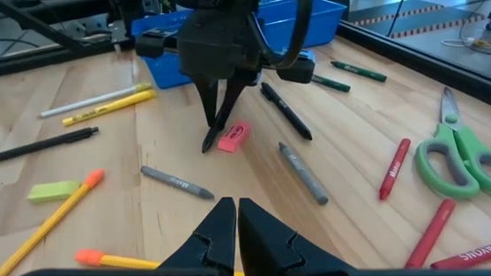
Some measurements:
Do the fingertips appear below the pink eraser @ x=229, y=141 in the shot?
Yes
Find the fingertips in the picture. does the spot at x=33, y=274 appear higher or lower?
Lower
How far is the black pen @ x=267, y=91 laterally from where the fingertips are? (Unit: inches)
Right: 2.5 in
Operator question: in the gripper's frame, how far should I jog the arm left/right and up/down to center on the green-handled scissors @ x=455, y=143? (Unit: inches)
Right: 8.7 in; down: 0.9 in
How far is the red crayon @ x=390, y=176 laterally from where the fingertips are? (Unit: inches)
Right: 5.6 in
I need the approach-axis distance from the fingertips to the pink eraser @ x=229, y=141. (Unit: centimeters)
About 20.7 cm
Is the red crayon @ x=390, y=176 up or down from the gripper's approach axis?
Down
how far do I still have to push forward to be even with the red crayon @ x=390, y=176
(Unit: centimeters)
About 12.8 cm
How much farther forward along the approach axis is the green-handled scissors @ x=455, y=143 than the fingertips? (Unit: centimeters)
About 16.2 cm
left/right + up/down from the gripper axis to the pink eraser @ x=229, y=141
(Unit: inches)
Right: 0.4 in; down: 1.4 in
